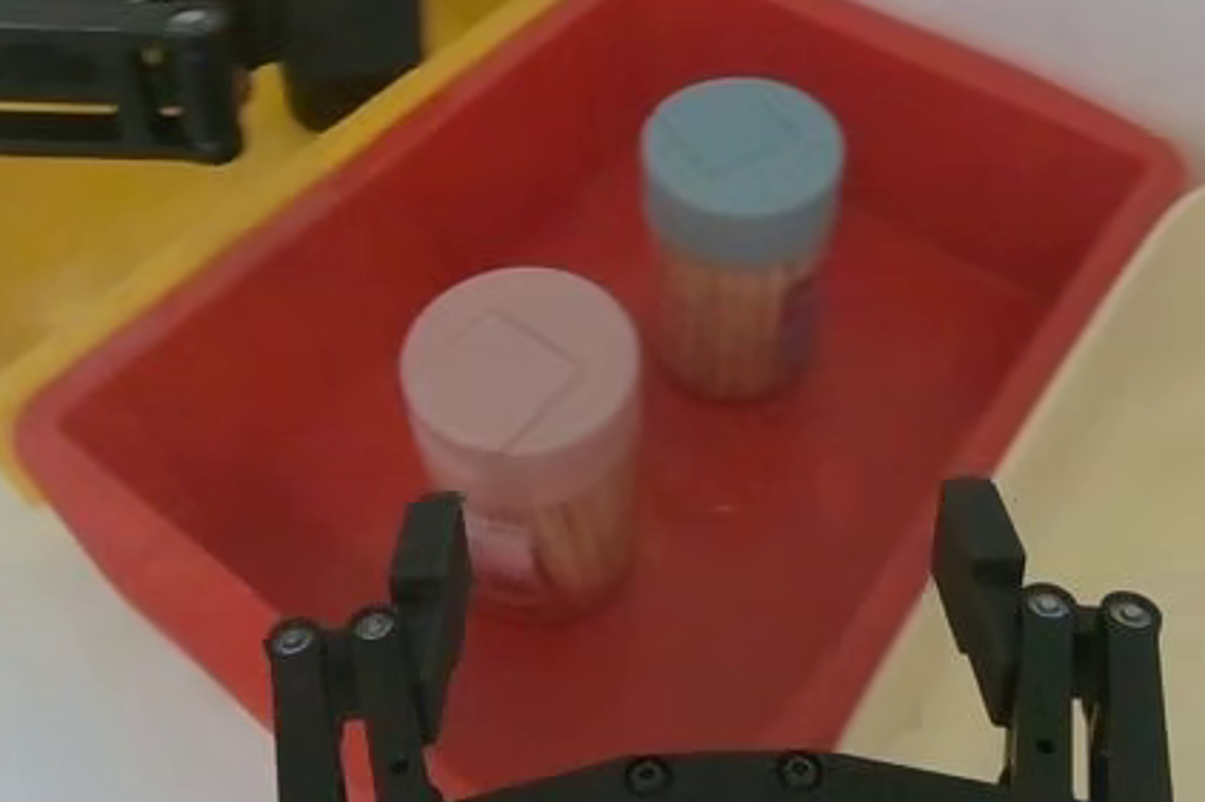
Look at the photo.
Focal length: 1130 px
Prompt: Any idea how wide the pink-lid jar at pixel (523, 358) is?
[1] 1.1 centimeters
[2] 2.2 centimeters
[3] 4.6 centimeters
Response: 3

